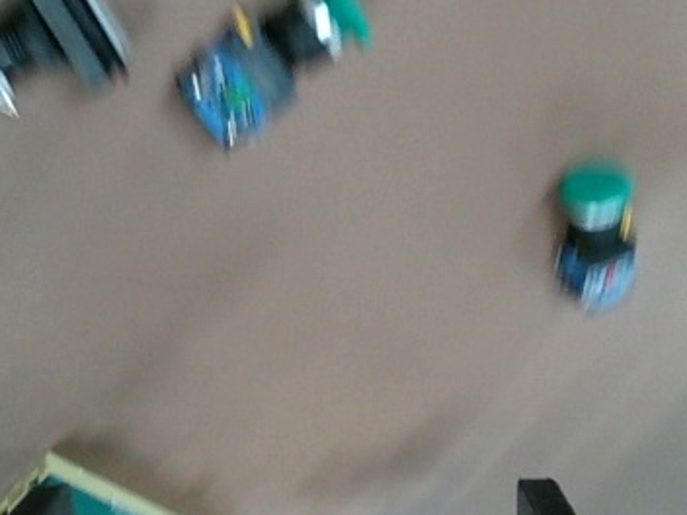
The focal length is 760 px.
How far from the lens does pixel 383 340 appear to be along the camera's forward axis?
41.8 cm

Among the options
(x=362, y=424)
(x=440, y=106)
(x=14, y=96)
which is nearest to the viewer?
(x=14, y=96)

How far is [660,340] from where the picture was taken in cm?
50.4

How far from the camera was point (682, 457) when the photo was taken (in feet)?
1.888

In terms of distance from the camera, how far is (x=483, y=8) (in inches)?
13.68

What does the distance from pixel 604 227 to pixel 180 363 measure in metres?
0.233

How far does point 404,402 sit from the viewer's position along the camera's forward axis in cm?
44.5

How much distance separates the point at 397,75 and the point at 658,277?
0.775 feet

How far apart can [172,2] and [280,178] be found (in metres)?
0.093

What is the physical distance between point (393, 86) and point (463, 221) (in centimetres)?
8.8

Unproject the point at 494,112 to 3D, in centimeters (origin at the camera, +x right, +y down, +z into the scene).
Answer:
(7.6, -7.3, 37.6)

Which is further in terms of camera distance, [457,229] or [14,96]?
[457,229]

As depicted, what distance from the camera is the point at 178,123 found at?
322 millimetres

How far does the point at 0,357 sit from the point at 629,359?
14.94 inches

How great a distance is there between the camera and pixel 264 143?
340 millimetres

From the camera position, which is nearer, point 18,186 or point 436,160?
point 18,186

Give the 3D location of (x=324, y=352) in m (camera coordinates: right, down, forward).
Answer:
(-0.010, 0.050, 0.408)

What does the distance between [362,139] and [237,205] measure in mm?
67

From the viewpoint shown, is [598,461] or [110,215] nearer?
[110,215]

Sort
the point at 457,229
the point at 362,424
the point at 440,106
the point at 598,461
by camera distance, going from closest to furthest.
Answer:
the point at 440,106 < the point at 457,229 < the point at 362,424 < the point at 598,461

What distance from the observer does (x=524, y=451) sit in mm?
505

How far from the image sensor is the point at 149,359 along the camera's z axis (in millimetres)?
372

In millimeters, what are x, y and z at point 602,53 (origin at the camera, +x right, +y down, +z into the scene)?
(133, -105, 383)
